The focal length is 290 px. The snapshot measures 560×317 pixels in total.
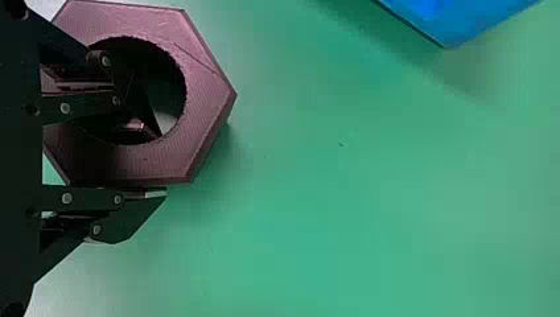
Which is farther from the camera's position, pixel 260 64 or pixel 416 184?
pixel 416 184

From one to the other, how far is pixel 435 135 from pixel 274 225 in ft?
0.562

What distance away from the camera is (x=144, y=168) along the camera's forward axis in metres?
0.119

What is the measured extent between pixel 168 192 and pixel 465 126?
271 millimetres

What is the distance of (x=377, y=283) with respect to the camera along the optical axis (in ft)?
0.733

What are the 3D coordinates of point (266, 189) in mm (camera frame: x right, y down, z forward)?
(-11, 20, 202)

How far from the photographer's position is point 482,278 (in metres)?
0.261

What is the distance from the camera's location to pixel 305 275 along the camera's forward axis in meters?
0.205

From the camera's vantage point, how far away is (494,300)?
263mm

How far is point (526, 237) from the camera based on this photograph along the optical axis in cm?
28.5

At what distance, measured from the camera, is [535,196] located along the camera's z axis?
296 millimetres

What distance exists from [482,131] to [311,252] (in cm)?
21.5

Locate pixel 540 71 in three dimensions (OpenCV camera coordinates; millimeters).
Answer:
(294, -101, 320)

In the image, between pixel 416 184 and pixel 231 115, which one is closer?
pixel 231 115

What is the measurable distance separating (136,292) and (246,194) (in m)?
0.088

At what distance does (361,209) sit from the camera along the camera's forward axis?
226 mm

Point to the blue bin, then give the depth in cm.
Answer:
[456,19], 23.2 cm
